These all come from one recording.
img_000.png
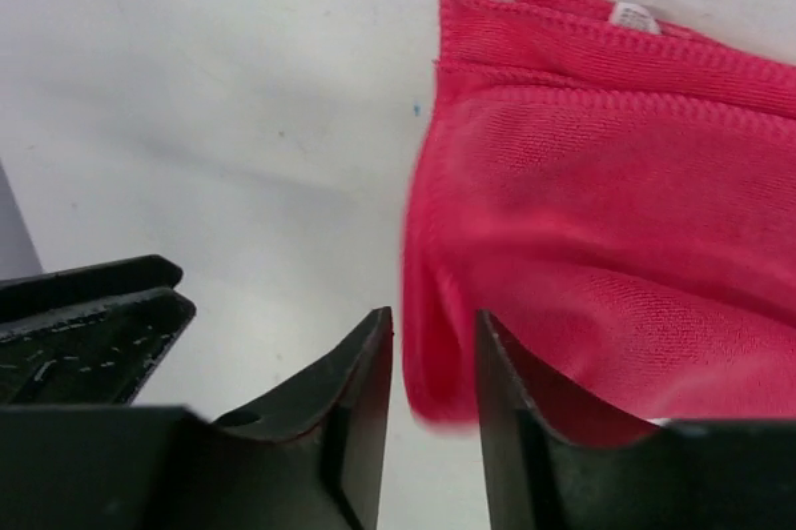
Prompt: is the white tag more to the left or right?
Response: right

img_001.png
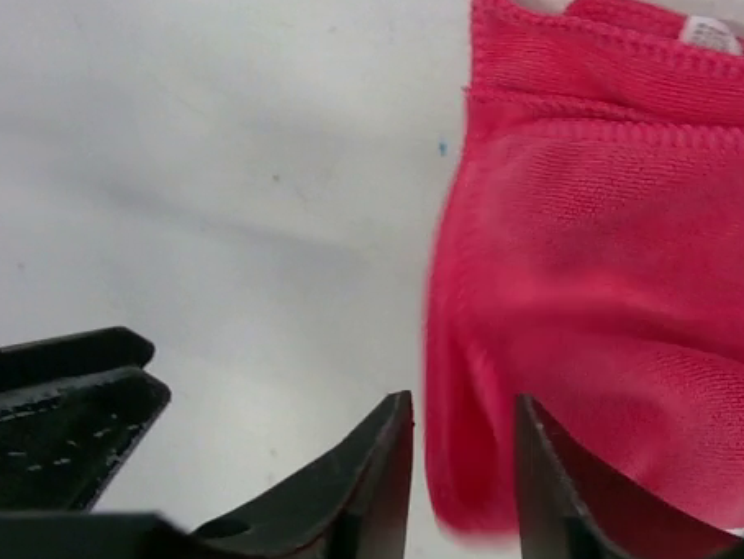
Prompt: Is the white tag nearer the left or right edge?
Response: right

